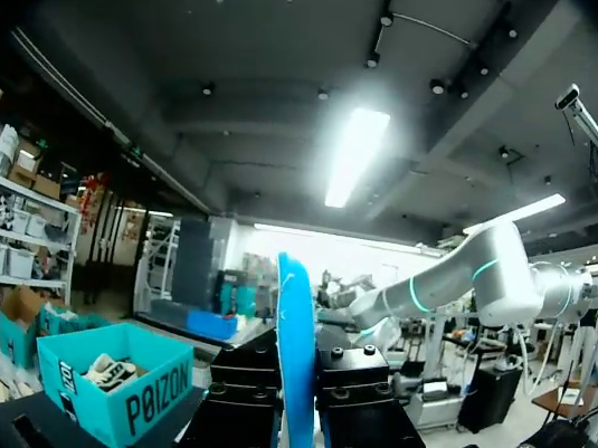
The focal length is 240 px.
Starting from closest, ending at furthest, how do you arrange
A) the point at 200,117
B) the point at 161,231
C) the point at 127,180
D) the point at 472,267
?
the point at 472,267 → the point at 200,117 → the point at 127,180 → the point at 161,231

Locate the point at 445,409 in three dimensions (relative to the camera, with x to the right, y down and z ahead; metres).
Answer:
(1.183, 1.440, 1.158)

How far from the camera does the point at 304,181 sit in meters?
3.847

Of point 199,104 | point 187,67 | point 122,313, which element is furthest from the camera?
point 122,313

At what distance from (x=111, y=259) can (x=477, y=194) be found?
5.920 m

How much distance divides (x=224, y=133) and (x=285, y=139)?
0.856 meters

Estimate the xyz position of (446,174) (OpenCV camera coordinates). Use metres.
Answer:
(1.959, -0.694, 2.668)

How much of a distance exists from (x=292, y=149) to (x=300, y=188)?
1.117 m

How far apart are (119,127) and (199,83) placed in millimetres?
1237

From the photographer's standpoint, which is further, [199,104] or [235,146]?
[235,146]

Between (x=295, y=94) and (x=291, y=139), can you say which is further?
(x=291, y=139)

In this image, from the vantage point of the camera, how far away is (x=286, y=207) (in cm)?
460.1

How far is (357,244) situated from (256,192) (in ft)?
7.279

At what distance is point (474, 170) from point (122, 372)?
332.4cm

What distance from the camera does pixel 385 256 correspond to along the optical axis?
14.483ft

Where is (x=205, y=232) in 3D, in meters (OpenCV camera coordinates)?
(-0.743, 0.062, 1.771)

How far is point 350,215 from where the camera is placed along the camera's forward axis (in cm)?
447.7

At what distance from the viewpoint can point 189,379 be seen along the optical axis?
0.574m

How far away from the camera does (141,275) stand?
3395mm

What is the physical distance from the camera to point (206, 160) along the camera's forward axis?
12.402 feet

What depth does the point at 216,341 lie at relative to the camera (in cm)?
124.2

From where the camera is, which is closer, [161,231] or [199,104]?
[199,104]

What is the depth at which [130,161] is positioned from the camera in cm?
304.0
